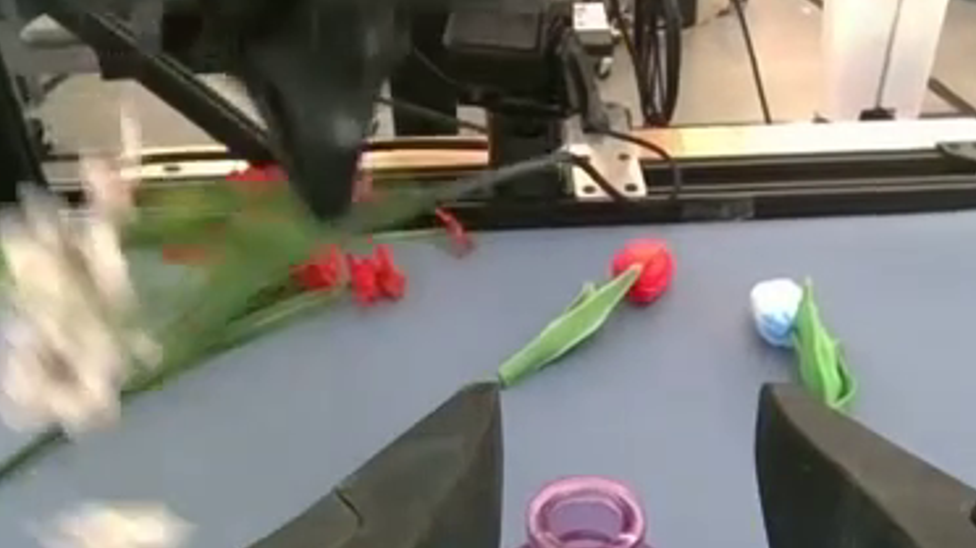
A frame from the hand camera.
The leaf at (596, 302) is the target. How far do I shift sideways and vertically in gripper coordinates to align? Right: 1.5 cm, then down: 12.7 cm.
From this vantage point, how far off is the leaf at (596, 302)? 48.2 cm.
